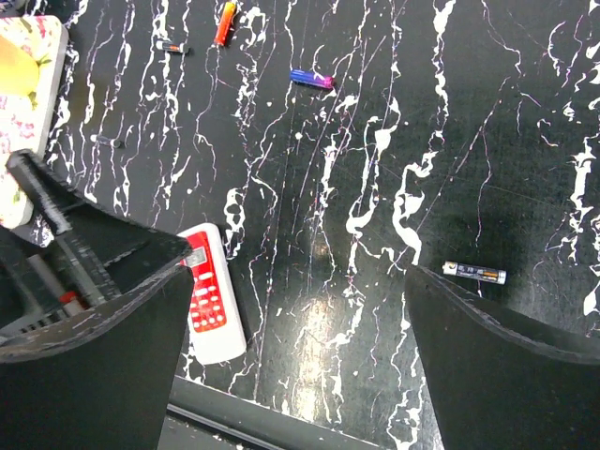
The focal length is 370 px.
> Along the approach direction, how far must the gripper still advance to reach the white remote control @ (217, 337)? Reply in plain English.
Moving straight along its axis, the tool tip reaches the level of the white remote control after 6.4 cm.
> is the gripper right of the white remote control
(yes/no)
Yes.
